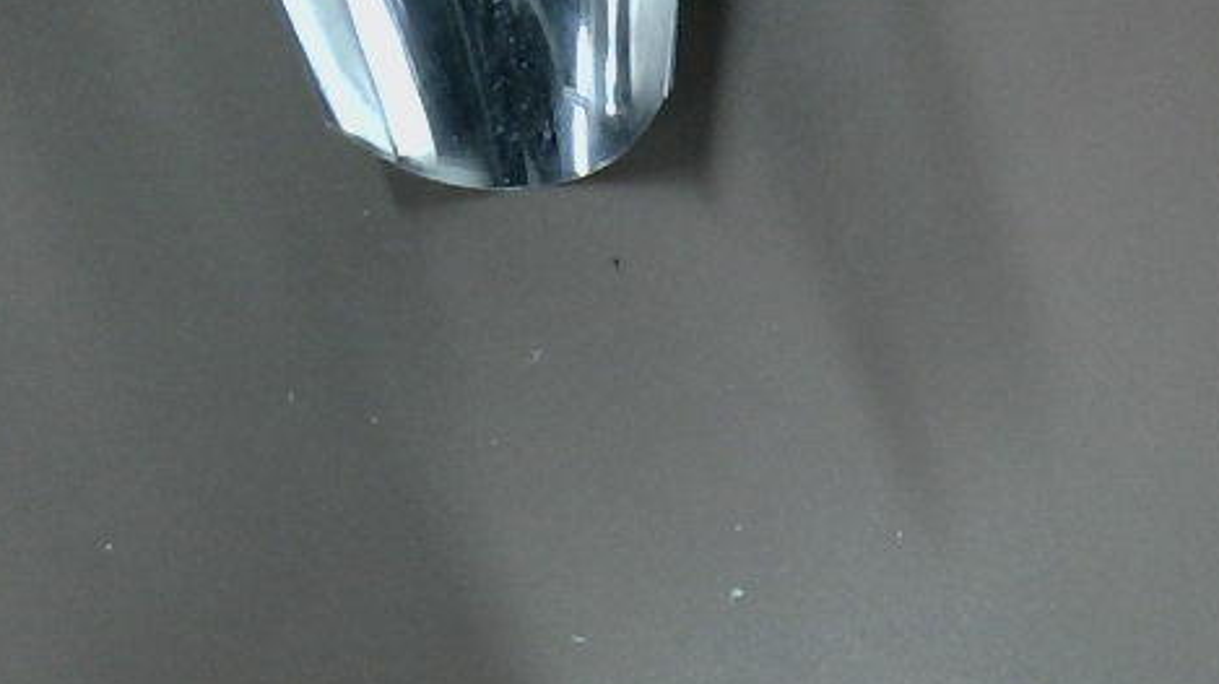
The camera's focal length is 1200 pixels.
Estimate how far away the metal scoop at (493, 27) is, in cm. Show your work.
Physical size: about 7.6 cm
Edge pixels: (292, 27), (677, 27)
Size in the image = 677 - 292 = 385 px
Distance from the camera = focal length * physical size / size in the image = 1200 * 7.6 / 385 = 23.7 cm
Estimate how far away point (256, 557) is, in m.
0.28
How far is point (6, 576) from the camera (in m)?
0.28
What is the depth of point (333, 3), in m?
0.24
